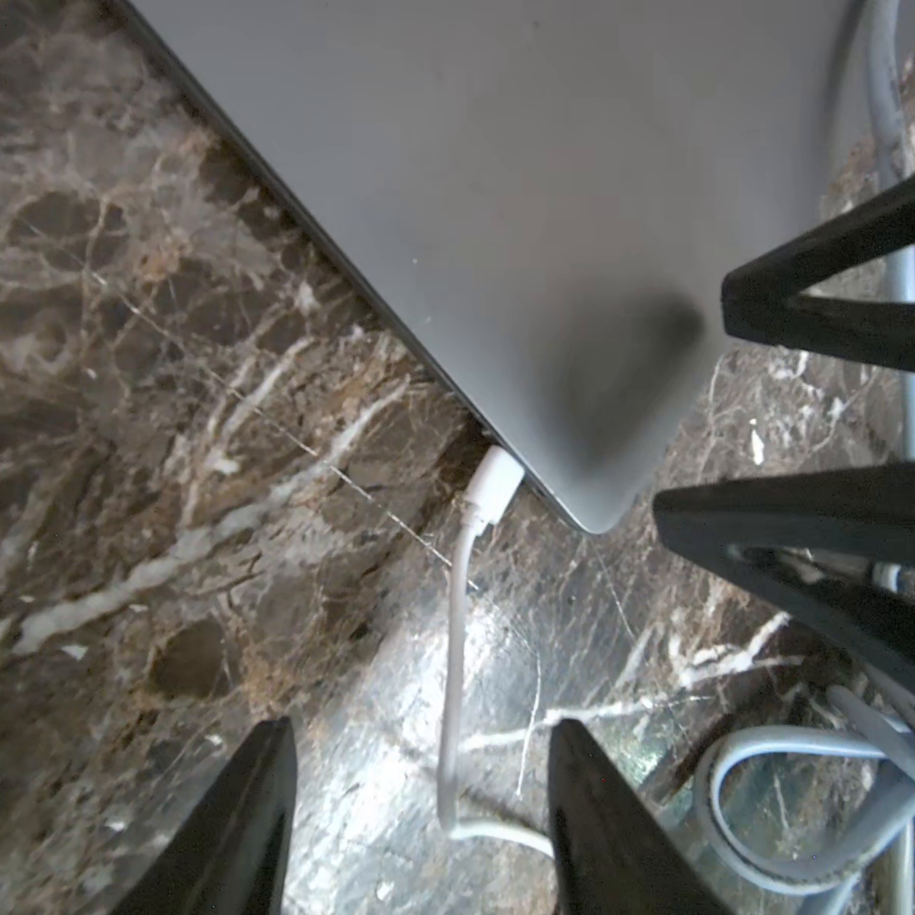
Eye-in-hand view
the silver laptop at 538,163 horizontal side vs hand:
Right.
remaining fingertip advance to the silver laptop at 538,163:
8.4 centimeters.
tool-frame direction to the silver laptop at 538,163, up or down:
Up.
